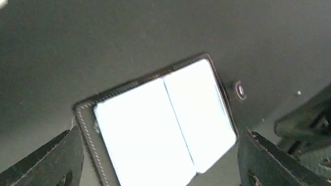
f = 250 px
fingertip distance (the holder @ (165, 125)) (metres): 0.123
